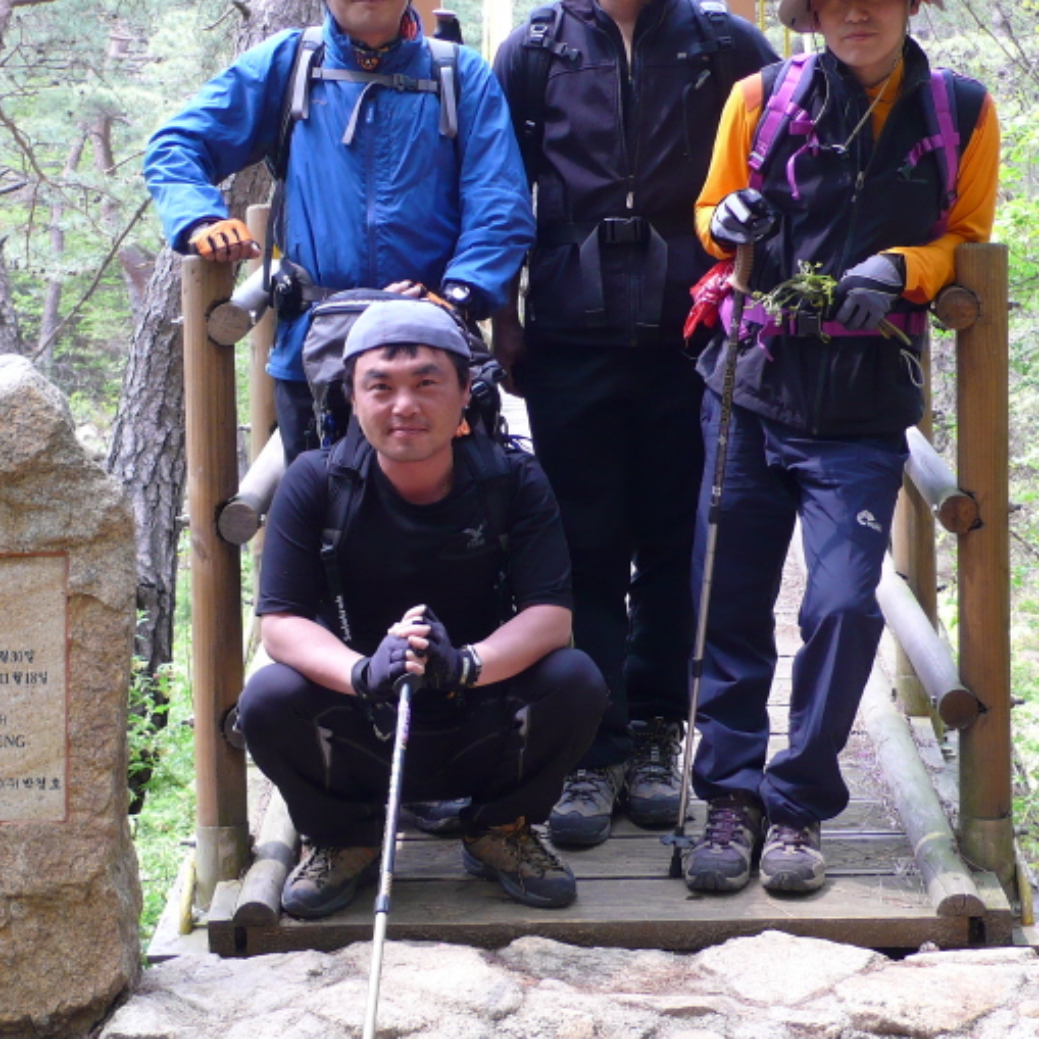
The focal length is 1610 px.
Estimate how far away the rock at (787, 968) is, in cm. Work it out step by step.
Opposite edges: (695, 961), (881, 957)
True size ≈ 31.4 cm
Size in pixels = √((881 − 695)² + (961 − 957)²) = 186 px
Depth = focal length × true size / size in pixels = 1610 × 31.4 / 186 = 271.8 cm
